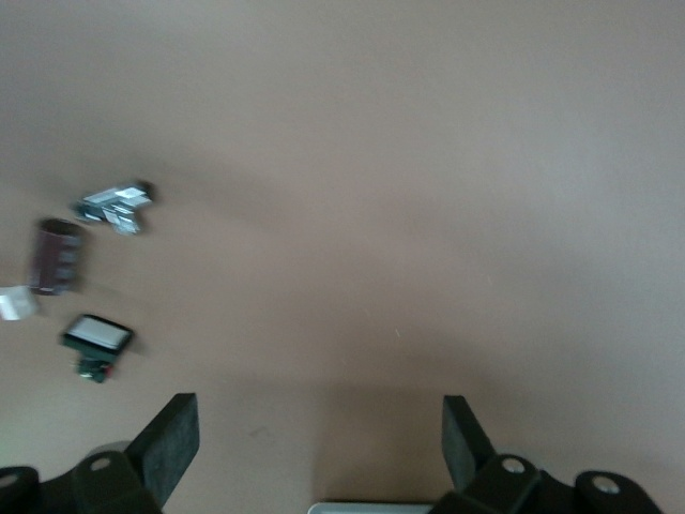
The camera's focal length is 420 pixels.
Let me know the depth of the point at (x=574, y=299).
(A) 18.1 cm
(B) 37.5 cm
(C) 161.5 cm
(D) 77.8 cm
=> B
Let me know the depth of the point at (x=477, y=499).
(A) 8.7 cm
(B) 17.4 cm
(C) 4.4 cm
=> A
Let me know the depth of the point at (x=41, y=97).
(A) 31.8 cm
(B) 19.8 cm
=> A
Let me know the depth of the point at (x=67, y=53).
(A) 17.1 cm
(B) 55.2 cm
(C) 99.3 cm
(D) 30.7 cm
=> D
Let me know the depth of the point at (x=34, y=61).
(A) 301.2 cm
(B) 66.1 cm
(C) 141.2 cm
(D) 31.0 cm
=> D
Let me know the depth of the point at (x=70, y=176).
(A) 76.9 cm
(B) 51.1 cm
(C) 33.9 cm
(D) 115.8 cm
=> C
